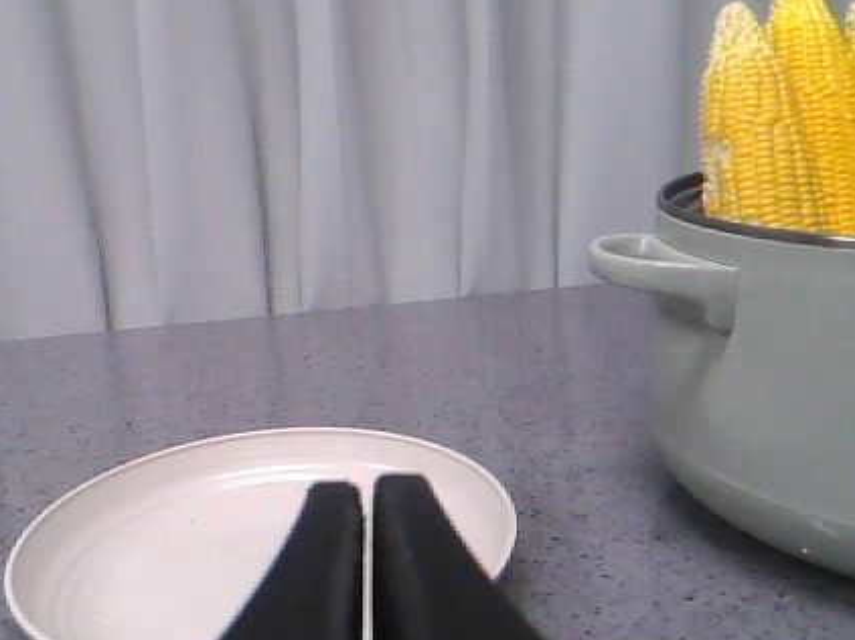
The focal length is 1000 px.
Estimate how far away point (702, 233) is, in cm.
38.1
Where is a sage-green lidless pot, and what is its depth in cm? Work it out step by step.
Pixel: (841, 402)
Opposite edges: (785, 549), (850, 238)
Apparent span = √((850 - 785)² + (549 - 238)²) = 318 px
Real span ≈ 11.6 cm
Depth = focal length × real span / apparent span = 1000 × 11.6 / 318 = 36.5 cm
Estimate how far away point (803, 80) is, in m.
0.47
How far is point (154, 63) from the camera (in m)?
0.75
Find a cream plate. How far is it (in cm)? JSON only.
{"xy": [134, 570], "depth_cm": 40.3}
